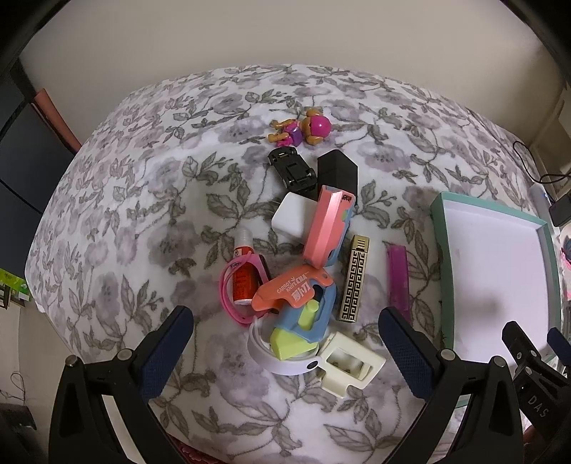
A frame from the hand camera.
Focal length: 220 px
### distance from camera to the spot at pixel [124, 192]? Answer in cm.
28.4 centimeters

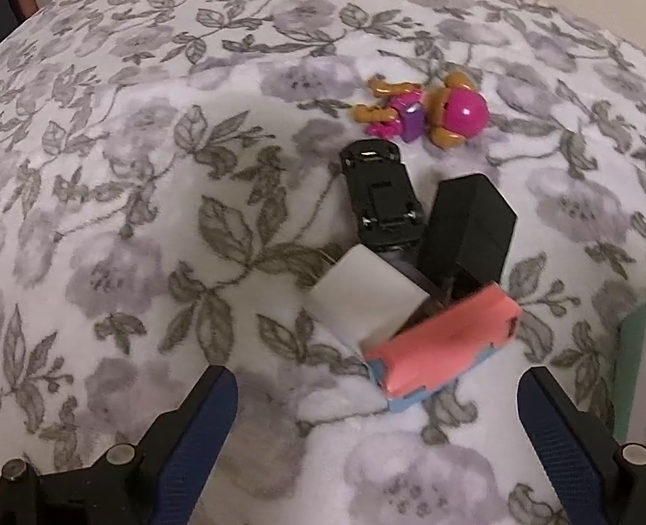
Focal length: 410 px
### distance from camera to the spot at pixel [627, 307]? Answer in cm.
19.2 centimeters

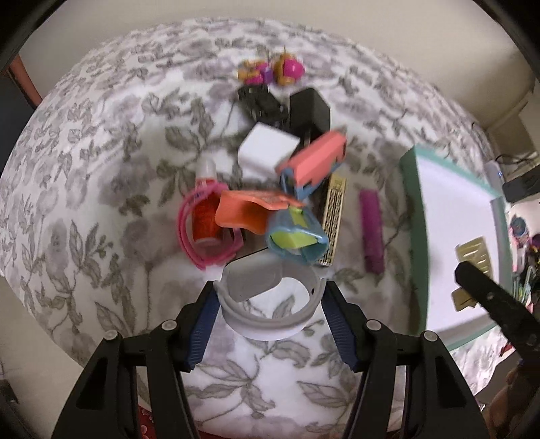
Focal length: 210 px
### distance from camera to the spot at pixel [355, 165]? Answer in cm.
20.1 centimeters

